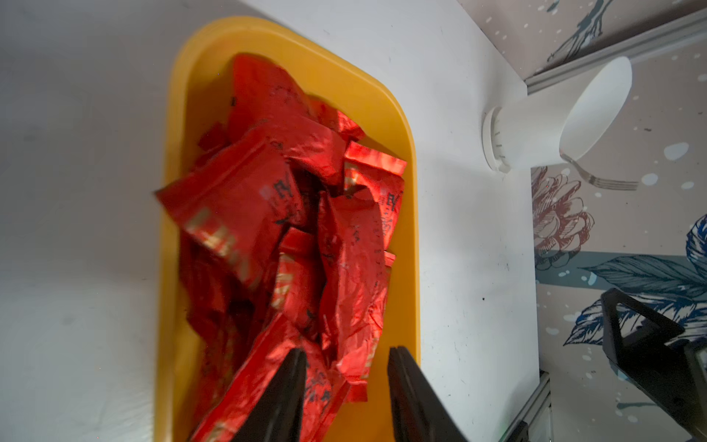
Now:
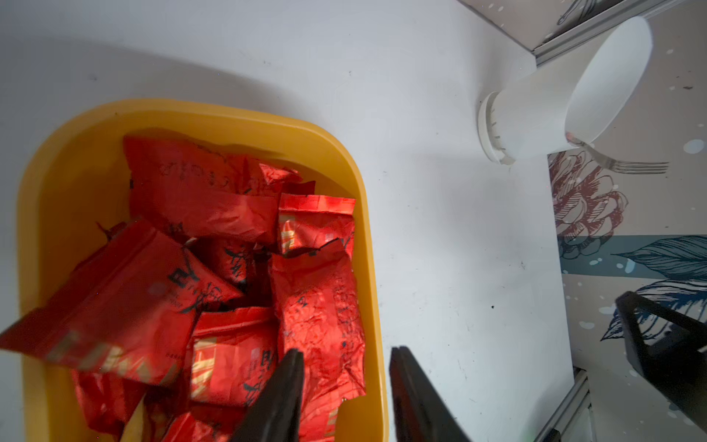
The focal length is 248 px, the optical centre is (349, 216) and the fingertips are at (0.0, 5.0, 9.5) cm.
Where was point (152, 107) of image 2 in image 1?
[270, 32]
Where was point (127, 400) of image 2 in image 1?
[224, 295]
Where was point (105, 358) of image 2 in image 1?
[224, 243]
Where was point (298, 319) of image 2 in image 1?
[352, 251]
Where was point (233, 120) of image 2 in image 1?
[326, 65]
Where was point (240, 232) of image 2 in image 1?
[320, 166]
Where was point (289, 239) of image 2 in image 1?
[351, 185]
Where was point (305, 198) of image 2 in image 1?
[368, 151]
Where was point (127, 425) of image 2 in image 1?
[222, 319]
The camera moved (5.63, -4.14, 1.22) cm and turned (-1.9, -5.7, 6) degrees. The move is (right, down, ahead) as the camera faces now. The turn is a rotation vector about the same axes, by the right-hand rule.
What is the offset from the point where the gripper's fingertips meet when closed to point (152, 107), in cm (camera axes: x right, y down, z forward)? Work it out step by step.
Match in image 1: (270, 32)
Lens distortion: small
With the camera's turn undone = (270, 32) rotated by (1.9, 5.7, -6) degrees = (276, 33)
Shift in x = 276 - 152 = 124 px
Pixels from centre = 276 - 349 = -73 px
Depth = (focal length * move right - pixels from centre * move ahead) / shift = (248 * 5.63 - (-73) * 1.22) / 124 = (1396.24 - (-89.06)) / 124 = 1485.3 / 124 = 12.0 cm
Right of the camera: about -9.6 cm
Down from the camera: about -5.0 cm
Offset = (right, down, depth) - fingertips = (-9.6, -5.0, 12.0) - (0.0, 5.0, 9.5) = (-9.6, -10.0, 2.5) cm
Would closing now pinch that exact spot? no
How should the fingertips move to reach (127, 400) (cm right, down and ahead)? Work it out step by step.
Match in image 1: (224, 295)
Lens distortion: small
With the camera's turn undone = (224, 295) rotated by (1.9, 5.7, -6) degrees = (263, 294)
Shift in x = 263 - 127 = 136 px
Pixels from centre = 263 - 349 = -86 px
Depth = (focal length * move right - pixels from centre * move ahead) / shift = (248 * 5.63 - (-86) * 1.22) / 136 = (1396.24 - (-104.92)) / 136 = 1501.16 / 136 = 11.0 cm
Right of the camera: about -9.9 cm
Down from the camera: about 7.7 cm
Offset = (right, down, depth) - fingertips = (-9.9, 7.7, 11.0) - (0.0, 5.0, 9.5) = (-9.9, 2.7, 1.5) cm
Would closing now pinch that exact spot? no
